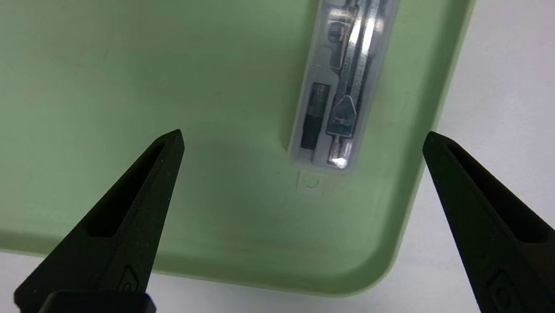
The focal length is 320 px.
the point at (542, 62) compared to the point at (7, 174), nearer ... The point at (542, 62).
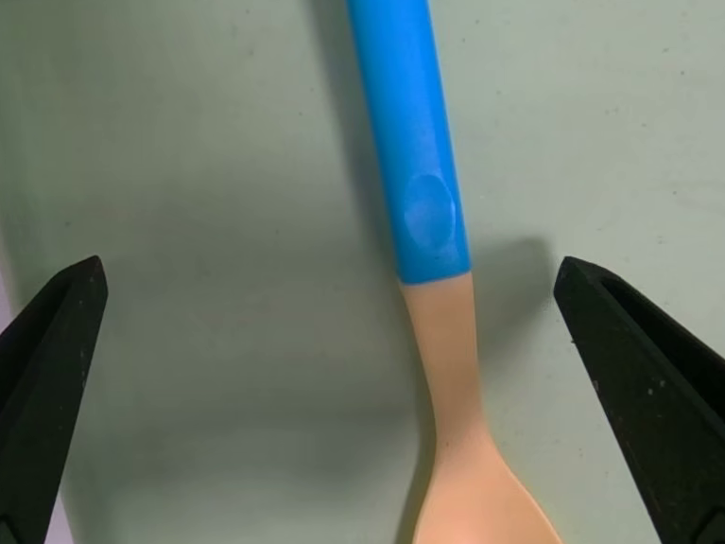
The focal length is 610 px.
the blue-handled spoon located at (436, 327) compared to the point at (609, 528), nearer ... The blue-handled spoon located at (436, 327).
